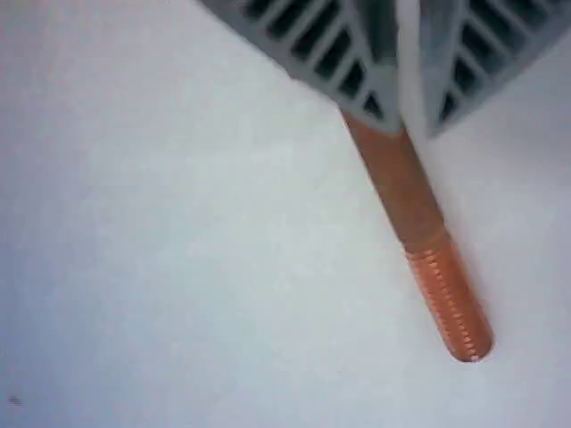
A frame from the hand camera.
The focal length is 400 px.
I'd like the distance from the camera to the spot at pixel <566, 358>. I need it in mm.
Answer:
161 mm or so.
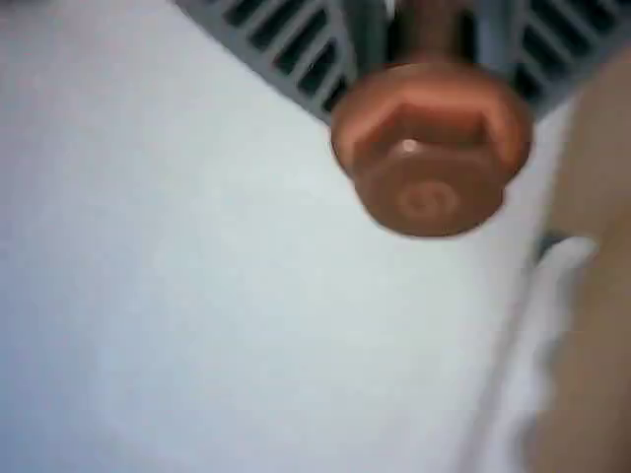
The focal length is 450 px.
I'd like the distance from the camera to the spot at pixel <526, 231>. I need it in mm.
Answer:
166 mm or so.
